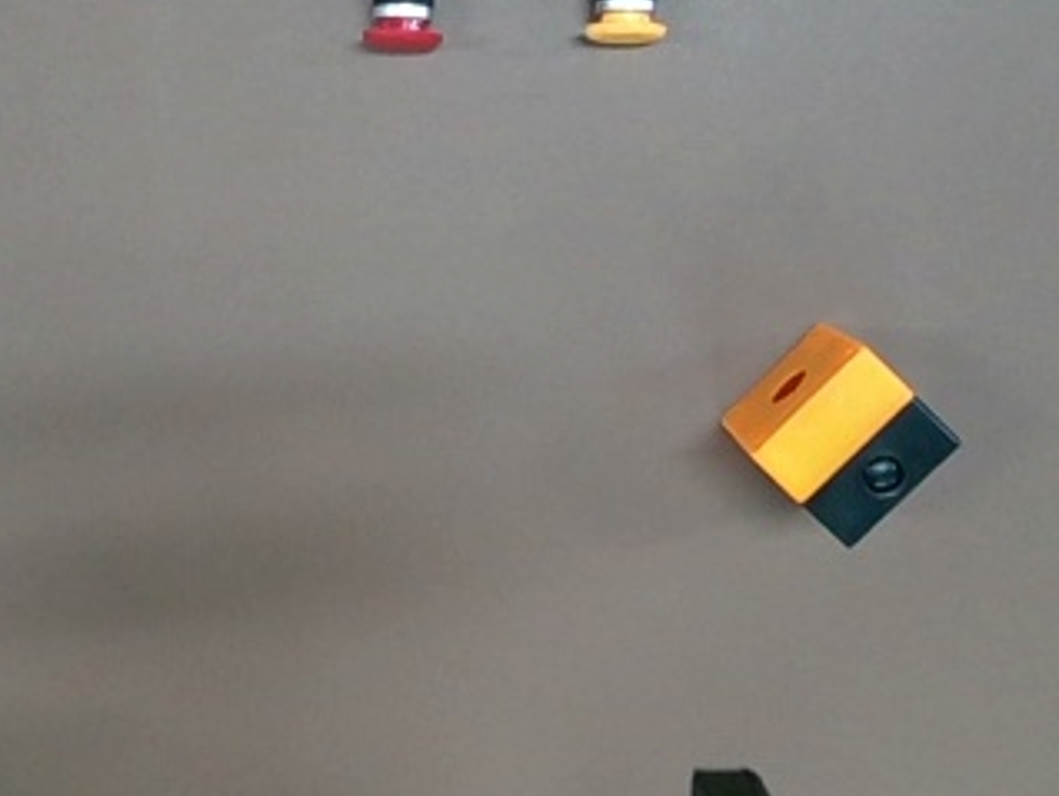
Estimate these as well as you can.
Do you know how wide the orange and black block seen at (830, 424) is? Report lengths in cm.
8.9

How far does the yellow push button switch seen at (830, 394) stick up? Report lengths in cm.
7.6

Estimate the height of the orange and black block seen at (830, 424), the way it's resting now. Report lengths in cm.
7.6

